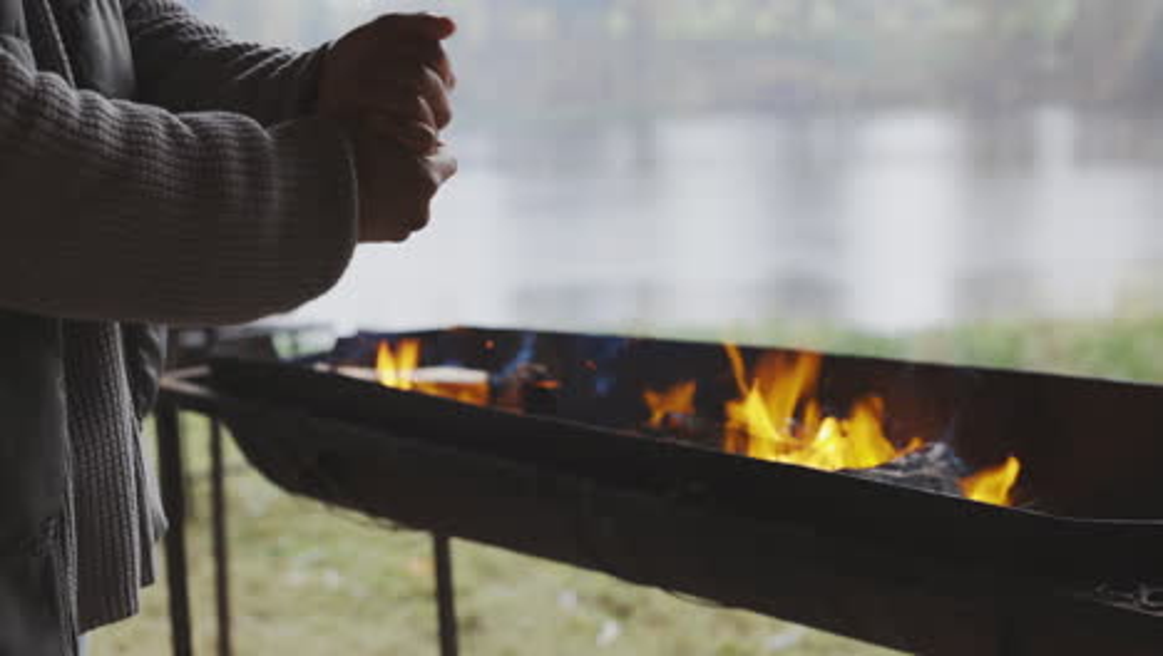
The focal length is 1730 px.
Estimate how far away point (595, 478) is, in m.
1.83
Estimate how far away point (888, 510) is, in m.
1.60
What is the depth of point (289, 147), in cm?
126.0
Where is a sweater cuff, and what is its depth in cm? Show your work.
Location: (319, 207)
Endpoints: (314, 296), (319, 118)
Span in the image = sqrt((319 - 314)^2 + (296 - 118)^2) = 178 px
True span: about 13.0 cm
Depth = focal length * true span / span in the image = 1730 * 13.0 / 178 = 126.3 cm
